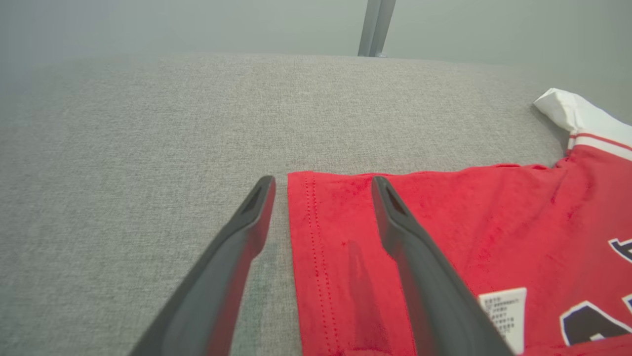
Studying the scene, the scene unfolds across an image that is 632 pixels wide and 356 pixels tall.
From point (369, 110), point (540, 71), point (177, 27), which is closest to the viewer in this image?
point (369, 110)

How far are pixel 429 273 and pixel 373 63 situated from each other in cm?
31.5

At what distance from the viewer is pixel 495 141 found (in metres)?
0.220

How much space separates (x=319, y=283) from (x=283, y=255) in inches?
1.03

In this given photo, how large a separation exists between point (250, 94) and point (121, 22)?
0.531 meters

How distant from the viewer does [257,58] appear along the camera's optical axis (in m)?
0.313

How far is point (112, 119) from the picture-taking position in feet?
0.672

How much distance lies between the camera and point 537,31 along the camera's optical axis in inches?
25.62

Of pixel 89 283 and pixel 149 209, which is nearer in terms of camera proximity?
pixel 89 283

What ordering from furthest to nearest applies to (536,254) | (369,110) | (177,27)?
(177,27), (369,110), (536,254)

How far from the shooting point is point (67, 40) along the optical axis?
0.529 meters

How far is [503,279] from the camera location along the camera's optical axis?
0.447 feet

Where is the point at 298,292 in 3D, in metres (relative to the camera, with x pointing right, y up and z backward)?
(-0.010, -0.065, -0.125)

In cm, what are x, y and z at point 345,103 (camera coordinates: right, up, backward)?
(2.8, 6.6, -24.3)

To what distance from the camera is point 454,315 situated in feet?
0.184

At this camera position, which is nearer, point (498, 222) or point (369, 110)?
point (498, 222)

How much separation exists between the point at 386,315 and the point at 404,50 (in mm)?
704

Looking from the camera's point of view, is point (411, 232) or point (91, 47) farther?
point (91, 47)

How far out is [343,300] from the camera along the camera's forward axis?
0.405 ft

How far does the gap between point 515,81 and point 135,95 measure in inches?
18.23

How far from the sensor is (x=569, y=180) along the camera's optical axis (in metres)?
0.180

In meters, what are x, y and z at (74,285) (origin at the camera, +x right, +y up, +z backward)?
(-0.131, -0.063, -0.120)

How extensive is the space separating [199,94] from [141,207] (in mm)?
130
